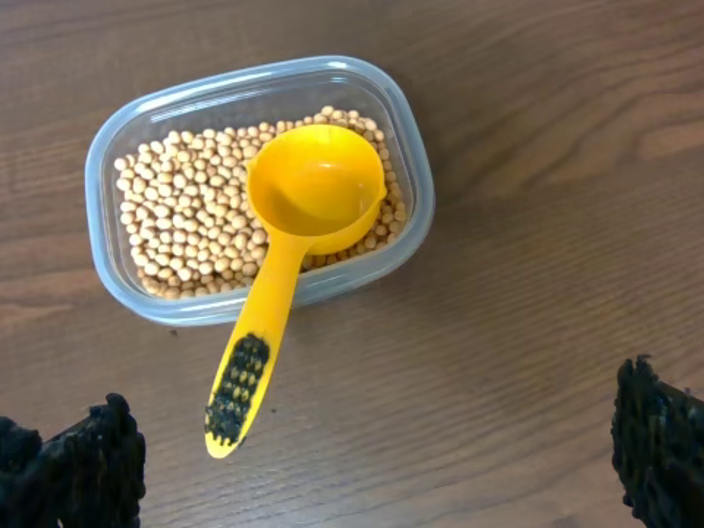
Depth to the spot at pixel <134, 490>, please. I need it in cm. 9.6
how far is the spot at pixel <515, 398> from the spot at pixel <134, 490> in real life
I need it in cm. 21.8
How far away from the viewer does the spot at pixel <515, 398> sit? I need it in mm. 265
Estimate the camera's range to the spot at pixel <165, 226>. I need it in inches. 9.3
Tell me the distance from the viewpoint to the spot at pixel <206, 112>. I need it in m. 0.247
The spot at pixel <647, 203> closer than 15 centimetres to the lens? No.
